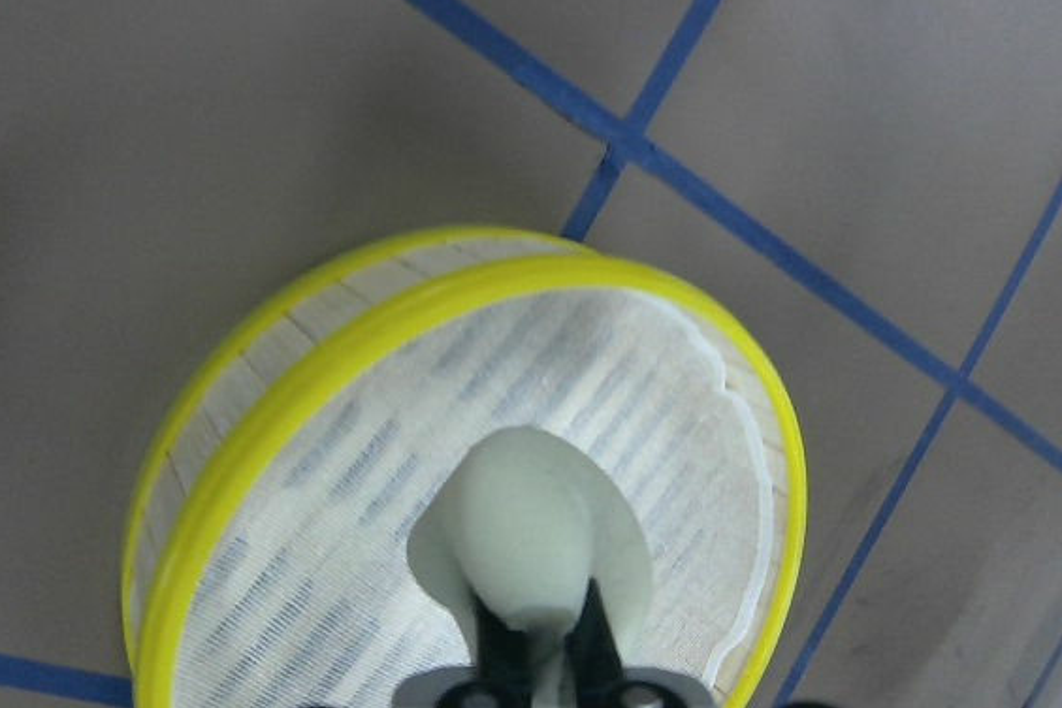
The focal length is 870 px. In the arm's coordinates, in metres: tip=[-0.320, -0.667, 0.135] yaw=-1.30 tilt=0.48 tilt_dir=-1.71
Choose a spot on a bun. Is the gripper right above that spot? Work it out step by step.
Bun: pixel (522, 520)
Going straight down, the gripper lands at: (346, 420)
Gap right in the picture ≈ -0.001 m
Gap up in the picture ≈ 0.023 m (measured parallel to the ground, though from here the point appears below the landing spot)
Picture right, in the arm's axes = (cos(yaw), sin(yaw)) = (cos(-1.30), sin(-1.30)) = (0.267, -0.964)
Picture up, in the arm's axes = (-sin(yaw), cos(yaw)) = (0.964, 0.267)
Move = gap right × picture right + gap up × picture up = -0.001 × (0.267, -0.964) + 0.023 × (0.964, 0.267) = (0.022, 0.007) m
New position = tip + move = (-0.320, -0.667) + (0.022, 0.007) = (-0.298, -0.660) m
Length of the move = √(0.022² + 0.007²) = 0.023 m
Lined up (within 0.02 m)? 0.023 ≥ 0.02, so no
